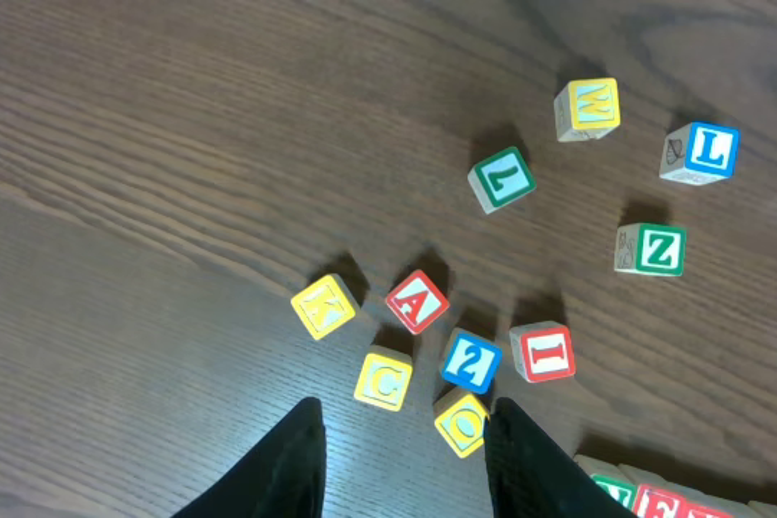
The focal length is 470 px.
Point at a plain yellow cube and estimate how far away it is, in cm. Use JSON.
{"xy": [461, 412], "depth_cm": 28.4}
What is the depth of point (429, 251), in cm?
31.6
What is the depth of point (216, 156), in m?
0.32
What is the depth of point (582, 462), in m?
0.31
